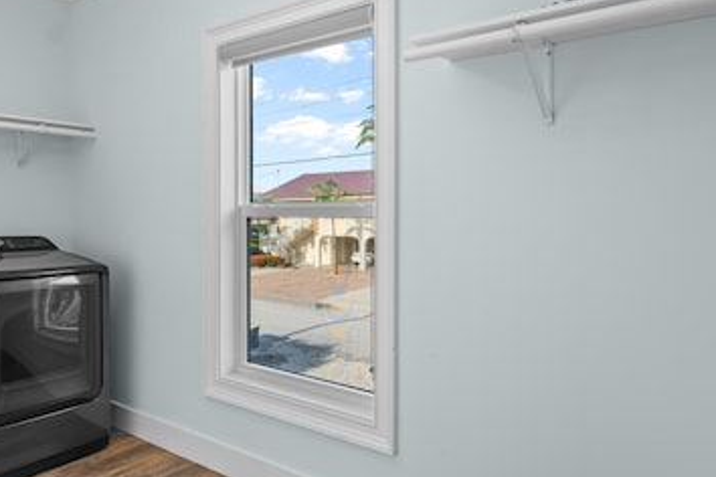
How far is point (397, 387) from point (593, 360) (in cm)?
65

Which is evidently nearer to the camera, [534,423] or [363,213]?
[534,423]

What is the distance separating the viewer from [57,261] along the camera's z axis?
8.59 ft

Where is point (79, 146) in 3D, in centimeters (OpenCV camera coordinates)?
(-163, -54, 316)

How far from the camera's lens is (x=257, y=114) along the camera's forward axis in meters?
2.60

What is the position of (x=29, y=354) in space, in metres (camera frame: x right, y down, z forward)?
(-1.47, 0.51, 2.42)

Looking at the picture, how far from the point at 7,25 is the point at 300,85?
1.77m

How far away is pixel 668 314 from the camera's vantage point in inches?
60.0

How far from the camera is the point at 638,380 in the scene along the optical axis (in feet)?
5.16

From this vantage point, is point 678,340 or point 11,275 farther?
point 11,275

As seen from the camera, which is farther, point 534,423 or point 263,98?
point 263,98

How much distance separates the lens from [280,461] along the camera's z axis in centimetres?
233

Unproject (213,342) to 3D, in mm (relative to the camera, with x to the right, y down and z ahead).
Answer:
(-666, 469, 2543)

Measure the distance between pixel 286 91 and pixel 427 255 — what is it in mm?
1083

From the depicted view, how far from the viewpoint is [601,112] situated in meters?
1.60

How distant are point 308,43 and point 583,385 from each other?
61.7 inches

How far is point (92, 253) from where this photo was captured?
3117 mm

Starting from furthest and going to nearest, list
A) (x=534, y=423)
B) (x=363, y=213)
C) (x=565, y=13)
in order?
(x=363, y=213) → (x=534, y=423) → (x=565, y=13)

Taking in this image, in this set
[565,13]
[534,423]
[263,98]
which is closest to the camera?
[565,13]

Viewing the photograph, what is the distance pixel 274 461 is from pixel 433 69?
5.46 ft

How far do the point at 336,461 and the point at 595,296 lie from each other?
3.74 feet

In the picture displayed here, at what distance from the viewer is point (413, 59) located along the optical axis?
5.51 feet

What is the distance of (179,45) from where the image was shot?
2610 mm
